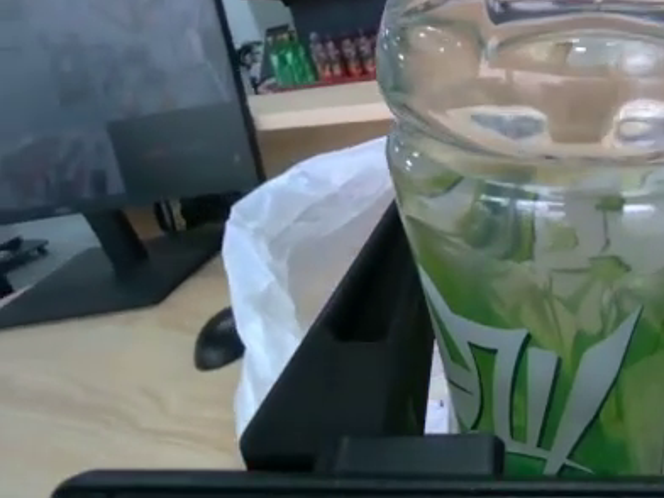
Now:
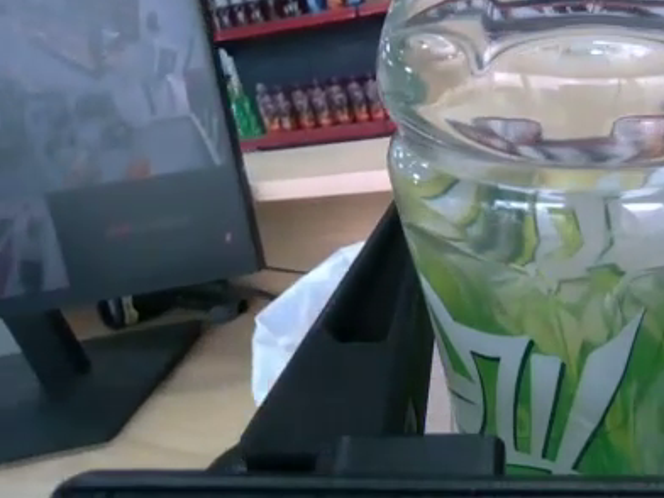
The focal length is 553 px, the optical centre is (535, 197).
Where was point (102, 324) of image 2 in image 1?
[158, 225]
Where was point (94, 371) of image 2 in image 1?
[151, 260]
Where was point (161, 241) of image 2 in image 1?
[187, 160]
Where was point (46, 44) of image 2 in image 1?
[100, 7]
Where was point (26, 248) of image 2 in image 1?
[94, 163]
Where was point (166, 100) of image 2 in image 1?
[187, 50]
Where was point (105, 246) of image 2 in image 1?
[149, 163]
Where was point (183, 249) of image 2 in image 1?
[203, 167]
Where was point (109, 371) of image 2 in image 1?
[161, 261]
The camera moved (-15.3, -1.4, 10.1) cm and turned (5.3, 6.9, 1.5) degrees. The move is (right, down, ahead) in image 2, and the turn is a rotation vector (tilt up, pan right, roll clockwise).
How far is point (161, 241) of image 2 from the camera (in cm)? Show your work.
In image 1: (187, 160)
Lens distortion: small
Without the rotation = (187, 160) rotated by (-5.3, -6.9, -1.5) degrees = (86, 221)
Parallax in x = 86 - 161 = -75 px
Pixels from centre = 86 - 535 = -449 px
Depth = (focal length * move right - pixels from centre * move ahead) / parallax = (553 * (-15.3) - (-449) * 10.1) / (-75) = (-8460.9 - (-4534.9)) / (-75) = -3926 / (-75) = 52.3 cm
